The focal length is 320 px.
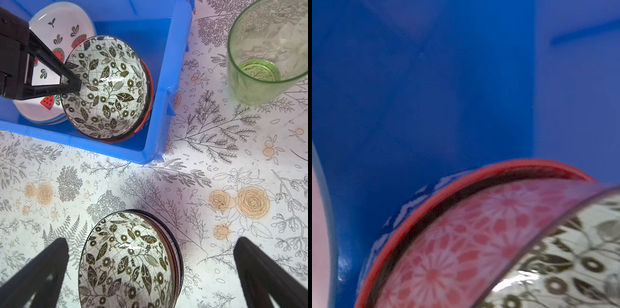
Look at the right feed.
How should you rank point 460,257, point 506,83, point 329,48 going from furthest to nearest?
point 506,83 > point 329,48 > point 460,257

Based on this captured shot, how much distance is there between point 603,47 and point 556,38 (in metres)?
0.025

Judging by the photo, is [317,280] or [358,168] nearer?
[317,280]

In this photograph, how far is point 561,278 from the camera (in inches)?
5.66

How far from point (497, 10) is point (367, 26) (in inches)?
2.60

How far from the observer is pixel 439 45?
0.525 feet

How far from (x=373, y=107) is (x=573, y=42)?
0.312ft

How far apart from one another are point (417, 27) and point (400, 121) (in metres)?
0.040

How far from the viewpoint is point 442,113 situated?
0.164 m

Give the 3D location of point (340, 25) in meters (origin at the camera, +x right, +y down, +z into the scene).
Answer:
(-0.053, -0.050, 0.134)

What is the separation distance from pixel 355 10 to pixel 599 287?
14.7 cm

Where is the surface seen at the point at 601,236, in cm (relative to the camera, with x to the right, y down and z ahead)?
(4.7, 2.9, 13.0)

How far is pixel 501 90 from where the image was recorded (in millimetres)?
180

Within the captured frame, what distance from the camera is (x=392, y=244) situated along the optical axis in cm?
9.4

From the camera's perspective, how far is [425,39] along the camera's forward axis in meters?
0.156

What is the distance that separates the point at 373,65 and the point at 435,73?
0.101 feet

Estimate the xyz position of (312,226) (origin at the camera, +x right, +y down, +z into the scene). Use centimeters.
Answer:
(-5.0, 2.2, 9.4)

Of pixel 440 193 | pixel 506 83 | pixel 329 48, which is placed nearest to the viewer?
pixel 440 193

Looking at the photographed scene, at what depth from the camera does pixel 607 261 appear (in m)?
0.137

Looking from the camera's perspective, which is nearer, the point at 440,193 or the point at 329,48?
the point at 440,193

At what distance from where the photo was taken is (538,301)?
0.482 ft

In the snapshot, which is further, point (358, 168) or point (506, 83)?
point (506, 83)

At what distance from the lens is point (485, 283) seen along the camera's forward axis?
0.071m
